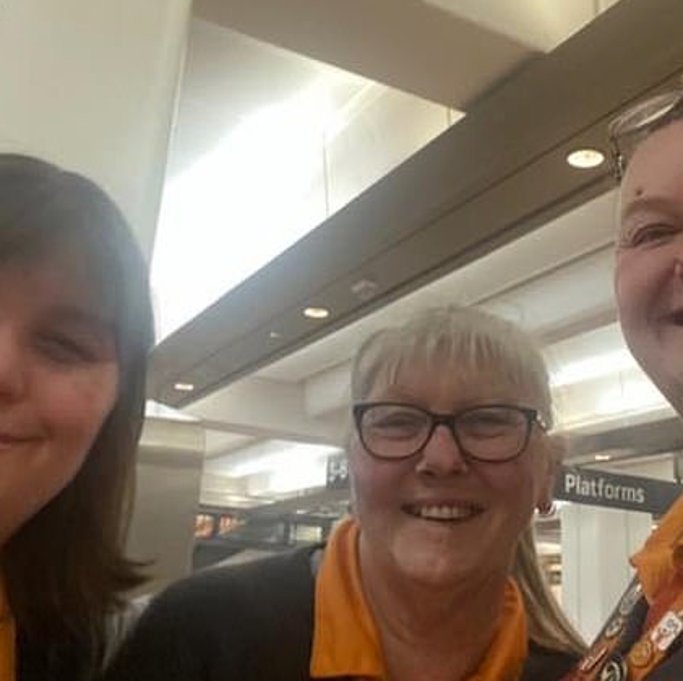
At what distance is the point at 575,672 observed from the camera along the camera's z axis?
622 millimetres

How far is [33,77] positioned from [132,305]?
0.72 m

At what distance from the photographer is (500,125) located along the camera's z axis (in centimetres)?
171

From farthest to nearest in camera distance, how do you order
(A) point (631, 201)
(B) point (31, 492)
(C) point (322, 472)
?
(C) point (322, 472)
(B) point (31, 492)
(A) point (631, 201)

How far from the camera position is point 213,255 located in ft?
8.78

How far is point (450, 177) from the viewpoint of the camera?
1.82 metres

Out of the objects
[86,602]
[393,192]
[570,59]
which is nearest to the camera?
[86,602]

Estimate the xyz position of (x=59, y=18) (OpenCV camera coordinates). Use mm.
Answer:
(-377, -430, 1245)

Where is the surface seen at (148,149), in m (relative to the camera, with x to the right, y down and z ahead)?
(-0.26, -0.26, 1.27)

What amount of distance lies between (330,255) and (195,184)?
49 centimetres

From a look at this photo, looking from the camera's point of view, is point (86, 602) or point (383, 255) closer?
point (86, 602)

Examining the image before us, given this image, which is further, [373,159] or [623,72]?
[373,159]

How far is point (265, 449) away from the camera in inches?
114

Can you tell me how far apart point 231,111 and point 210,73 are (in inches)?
5.9

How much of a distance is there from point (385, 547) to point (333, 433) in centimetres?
37

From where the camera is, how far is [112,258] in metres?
0.61

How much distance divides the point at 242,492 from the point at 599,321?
1318 mm

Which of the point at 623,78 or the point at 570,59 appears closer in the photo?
the point at 623,78

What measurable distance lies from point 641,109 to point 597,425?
0.97 metres

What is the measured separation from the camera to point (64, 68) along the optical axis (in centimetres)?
123

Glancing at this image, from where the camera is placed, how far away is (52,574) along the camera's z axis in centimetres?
74

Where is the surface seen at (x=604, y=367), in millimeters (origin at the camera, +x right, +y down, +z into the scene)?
(350, 35, 1280)

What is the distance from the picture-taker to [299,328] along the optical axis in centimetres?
266
